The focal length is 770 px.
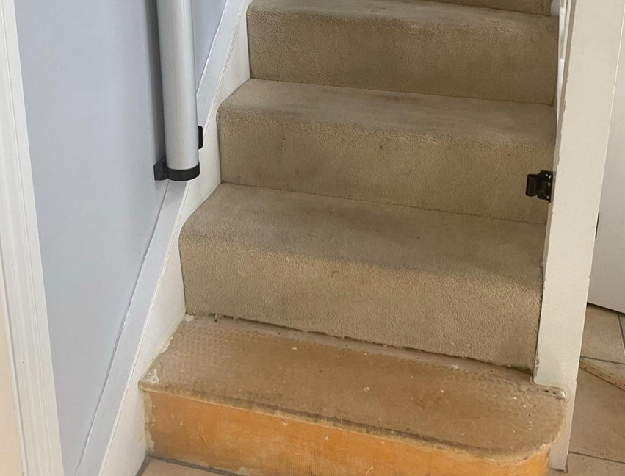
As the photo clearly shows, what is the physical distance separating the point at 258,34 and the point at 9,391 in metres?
1.09

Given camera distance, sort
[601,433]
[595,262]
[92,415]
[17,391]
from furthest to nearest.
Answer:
[595,262] > [601,433] > [92,415] > [17,391]

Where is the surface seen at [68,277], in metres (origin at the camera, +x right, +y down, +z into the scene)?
(-0.38, 0.06, 1.22)

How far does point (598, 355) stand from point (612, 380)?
0.45ft

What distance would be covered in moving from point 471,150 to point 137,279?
739mm

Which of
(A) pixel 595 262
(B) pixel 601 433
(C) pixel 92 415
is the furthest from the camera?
(A) pixel 595 262

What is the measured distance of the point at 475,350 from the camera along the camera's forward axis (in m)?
1.52

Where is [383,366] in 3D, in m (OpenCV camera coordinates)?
(0.14, 0.25, 1.51)

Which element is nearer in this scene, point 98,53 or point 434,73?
point 98,53

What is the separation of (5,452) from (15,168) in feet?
1.48

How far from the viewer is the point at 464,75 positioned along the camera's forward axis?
1.86m

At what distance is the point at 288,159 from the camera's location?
175 centimetres

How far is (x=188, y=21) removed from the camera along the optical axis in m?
1.38

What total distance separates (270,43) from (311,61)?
108mm

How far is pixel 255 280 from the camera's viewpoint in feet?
5.22

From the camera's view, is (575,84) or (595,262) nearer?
(575,84)

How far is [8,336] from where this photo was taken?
1099 millimetres

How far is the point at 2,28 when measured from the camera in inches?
38.3

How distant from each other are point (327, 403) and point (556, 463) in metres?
0.50

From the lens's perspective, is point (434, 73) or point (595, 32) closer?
point (595, 32)

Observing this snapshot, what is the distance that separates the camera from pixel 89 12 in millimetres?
1177

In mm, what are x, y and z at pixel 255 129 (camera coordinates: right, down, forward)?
(-129, -243, 1734)

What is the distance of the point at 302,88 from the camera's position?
1896mm
